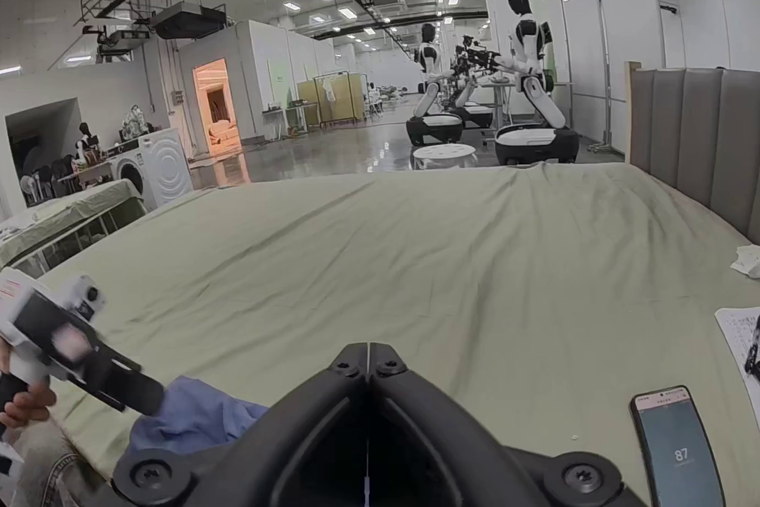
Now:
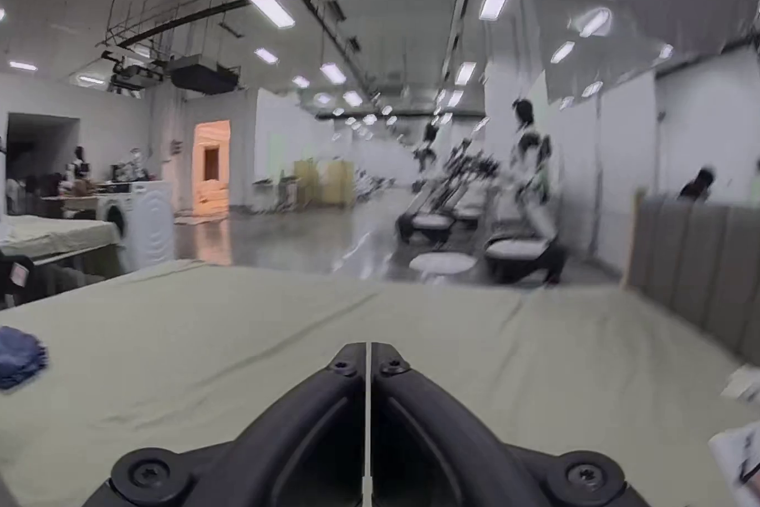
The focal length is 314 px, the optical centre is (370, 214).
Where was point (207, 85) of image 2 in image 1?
[195, 30]
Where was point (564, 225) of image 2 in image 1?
[577, 116]
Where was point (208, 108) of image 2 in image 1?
[201, 52]
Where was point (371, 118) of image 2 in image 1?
[371, 30]
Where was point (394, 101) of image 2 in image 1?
[391, 9]
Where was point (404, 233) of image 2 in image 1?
[416, 135]
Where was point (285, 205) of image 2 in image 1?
[298, 128]
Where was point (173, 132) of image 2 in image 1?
[172, 83]
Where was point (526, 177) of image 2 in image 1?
[528, 64]
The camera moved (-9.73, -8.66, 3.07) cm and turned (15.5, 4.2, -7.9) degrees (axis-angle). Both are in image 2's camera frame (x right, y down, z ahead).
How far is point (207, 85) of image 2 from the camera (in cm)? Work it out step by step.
Match in image 1: (195, 30)
Lens distortion: too large to triangulate
Depth ≈ 638.8 cm
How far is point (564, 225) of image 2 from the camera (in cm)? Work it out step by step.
Match in image 1: (577, 116)
Lens distortion: too large to triangulate
Depth ≈ 358.9 cm
